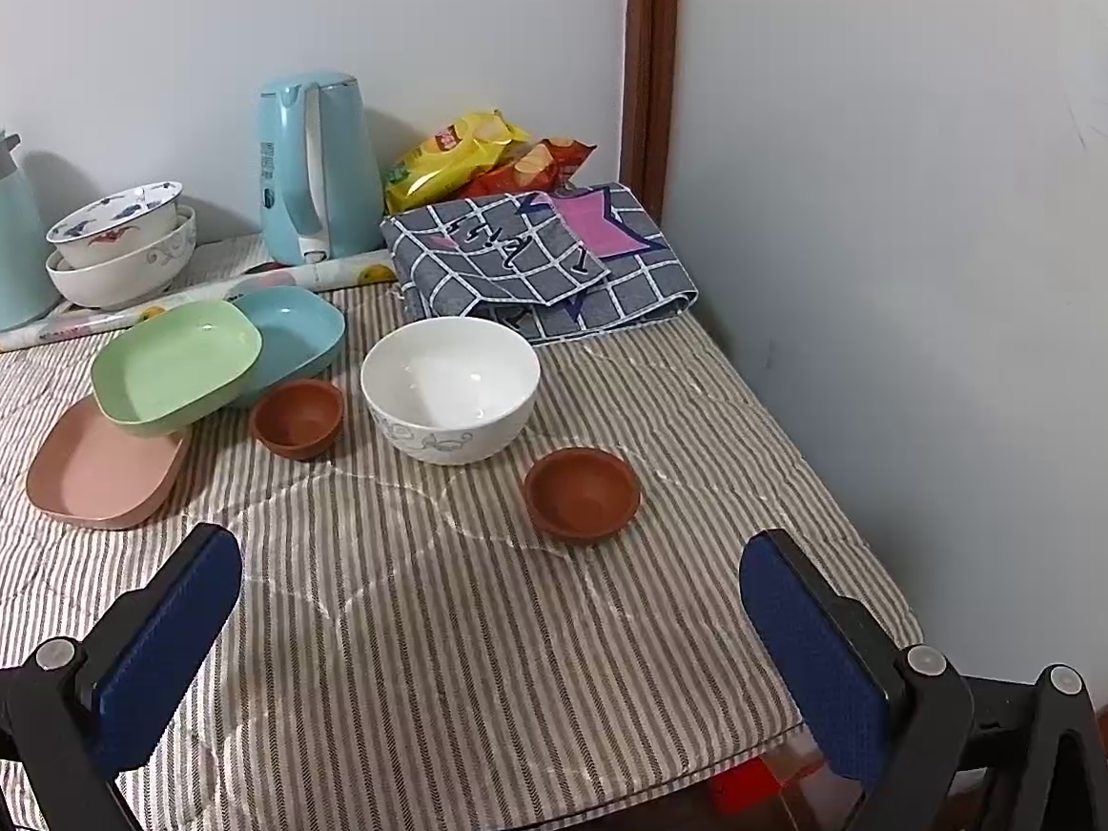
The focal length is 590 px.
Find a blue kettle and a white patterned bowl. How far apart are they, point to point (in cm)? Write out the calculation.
Blue kettle: pixel (323, 196), depth ≈ 56.8 cm
White patterned bowl: pixel (450, 389), depth ≈ 43.5 cm
Gap across the image ≈ 23.7 cm
Depth gap = 56.8 - 43.5 = 13.3 cm
Straight-line distance = √(gap across the image² + depth gap²) = √(23.7² + 13.3²) = 27.2 cm
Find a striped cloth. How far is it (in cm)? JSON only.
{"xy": [423, 678], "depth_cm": 28.2}
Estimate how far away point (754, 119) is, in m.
0.545
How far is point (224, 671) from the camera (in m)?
0.275
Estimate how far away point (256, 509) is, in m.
0.370
